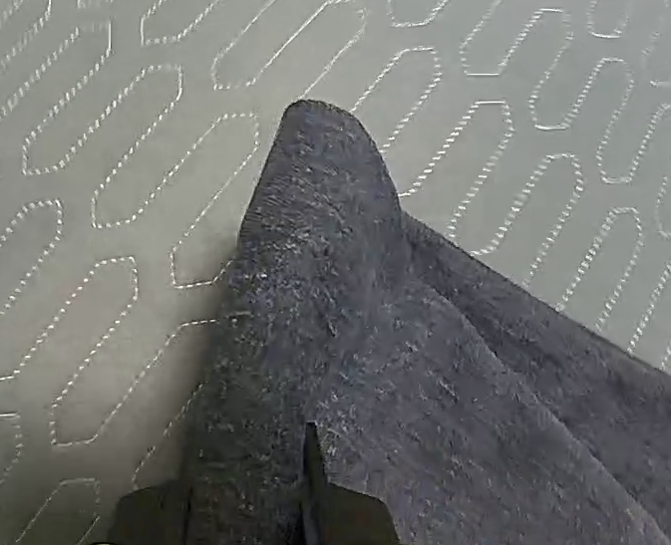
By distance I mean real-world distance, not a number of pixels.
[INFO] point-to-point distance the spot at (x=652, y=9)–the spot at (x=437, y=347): 22 cm
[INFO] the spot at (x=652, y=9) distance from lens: 27 cm
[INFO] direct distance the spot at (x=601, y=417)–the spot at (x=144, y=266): 17 cm
